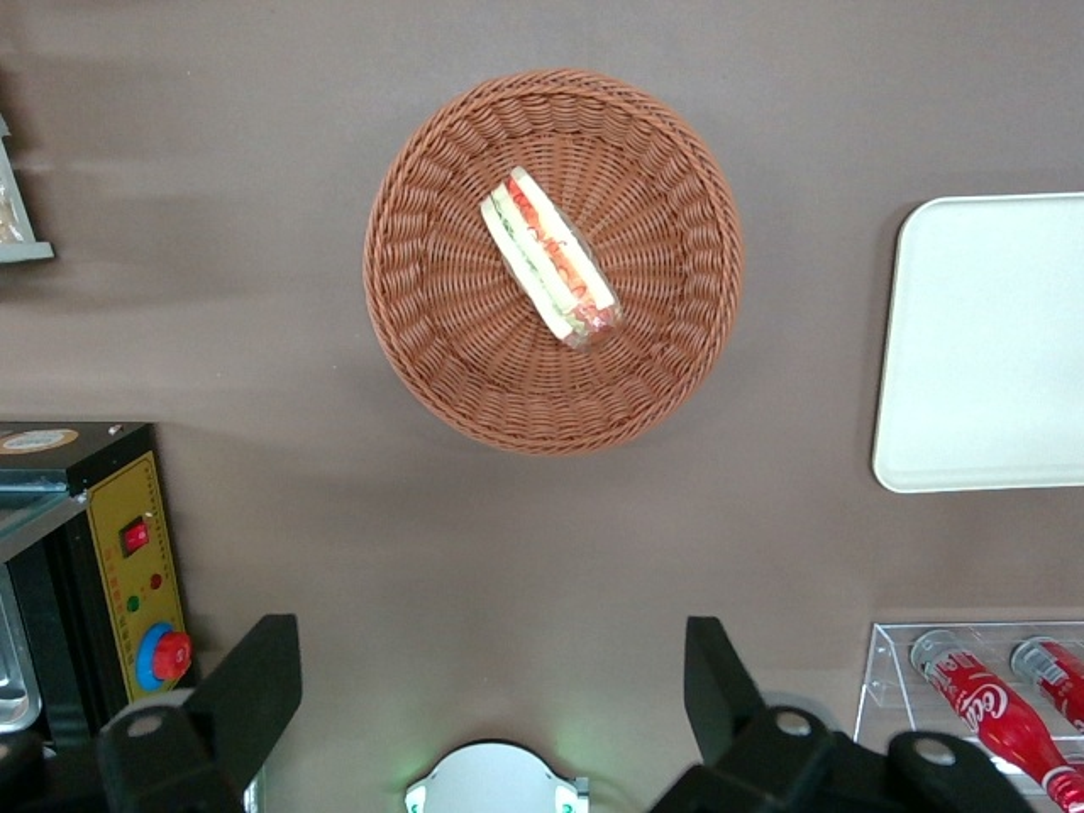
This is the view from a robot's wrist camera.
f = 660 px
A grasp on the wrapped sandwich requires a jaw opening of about 52 mm.
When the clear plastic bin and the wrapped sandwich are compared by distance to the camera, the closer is the wrapped sandwich.
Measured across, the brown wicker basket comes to 290 mm.
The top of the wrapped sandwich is 129 mm above the tabletop.
